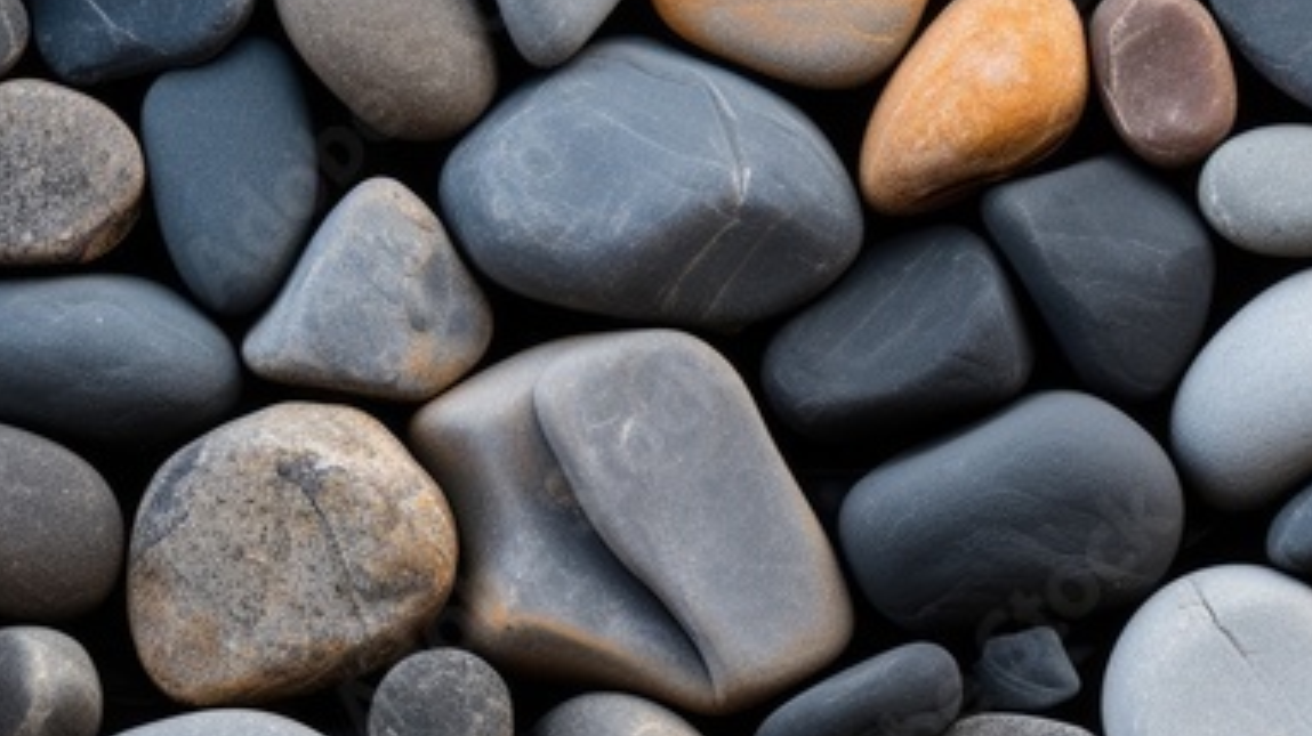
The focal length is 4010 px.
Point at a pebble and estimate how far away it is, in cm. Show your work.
Pixel: (632, 515)
Opposite edges: (453, 391), (823, 665)
Size in the image = sqrt((823 - 453)**2 + (665 - 391)**2) = 460 px
True size ~ 6.2 cm
Depth = focal length * true size / size in the image = 4010 * 6.2 / 460 = 54.0 cm
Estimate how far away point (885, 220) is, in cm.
54.8
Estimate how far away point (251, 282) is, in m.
0.55
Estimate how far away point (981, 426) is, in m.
0.54
